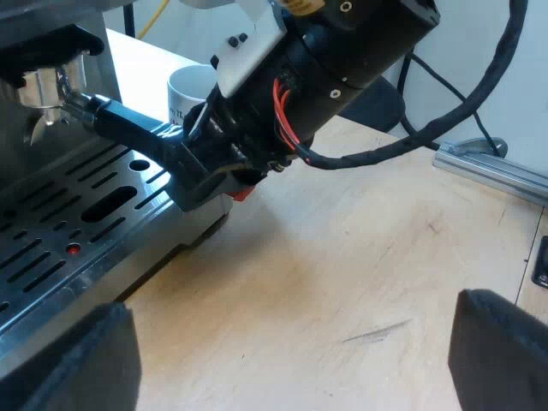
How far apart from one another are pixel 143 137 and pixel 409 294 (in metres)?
0.28

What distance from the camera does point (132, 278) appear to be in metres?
0.41

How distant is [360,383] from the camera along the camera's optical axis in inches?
15.65

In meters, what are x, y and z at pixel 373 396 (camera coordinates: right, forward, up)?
(0.069, 0.391, -0.133)

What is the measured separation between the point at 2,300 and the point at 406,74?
129.8 centimetres

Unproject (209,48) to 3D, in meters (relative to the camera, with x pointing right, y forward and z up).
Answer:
(-0.213, 1.552, 0.507)

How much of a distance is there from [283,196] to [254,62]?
0.29m

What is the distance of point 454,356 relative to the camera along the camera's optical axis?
0.12m

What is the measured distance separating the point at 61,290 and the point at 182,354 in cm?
10.1

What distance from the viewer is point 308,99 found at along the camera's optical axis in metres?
0.29

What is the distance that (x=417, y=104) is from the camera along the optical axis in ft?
4.86

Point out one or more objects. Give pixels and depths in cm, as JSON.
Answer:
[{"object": "mug", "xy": [188, 86], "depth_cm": 56.5}, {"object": "table", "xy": [360, 257], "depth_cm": 50.3}, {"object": "espresso machine", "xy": [51, 43], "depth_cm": 34.6}]

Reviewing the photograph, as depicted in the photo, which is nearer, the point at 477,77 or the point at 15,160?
the point at 15,160

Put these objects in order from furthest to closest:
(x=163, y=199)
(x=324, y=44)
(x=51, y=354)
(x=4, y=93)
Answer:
(x=163, y=199), (x=4, y=93), (x=324, y=44), (x=51, y=354)

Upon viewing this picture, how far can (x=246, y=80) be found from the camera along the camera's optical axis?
0.974ft

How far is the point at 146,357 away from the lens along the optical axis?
394 mm

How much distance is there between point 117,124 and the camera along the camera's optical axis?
344 mm

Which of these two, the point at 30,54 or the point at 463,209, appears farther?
the point at 463,209
